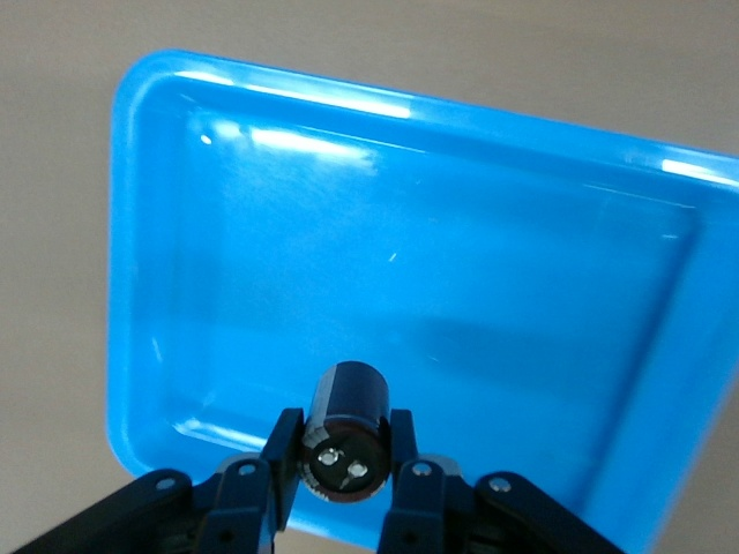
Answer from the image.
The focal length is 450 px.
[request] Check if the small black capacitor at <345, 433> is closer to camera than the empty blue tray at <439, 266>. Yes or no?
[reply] Yes
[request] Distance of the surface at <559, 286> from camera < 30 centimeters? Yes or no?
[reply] Yes
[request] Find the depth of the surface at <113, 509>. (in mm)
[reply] Around 99 millimeters.
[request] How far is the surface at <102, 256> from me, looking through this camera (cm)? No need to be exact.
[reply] I'd estimate 28 centimeters.
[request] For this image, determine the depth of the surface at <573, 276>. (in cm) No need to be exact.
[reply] I'd say 24 centimeters.
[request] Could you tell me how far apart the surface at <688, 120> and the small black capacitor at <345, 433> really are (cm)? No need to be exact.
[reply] About 22 centimeters.
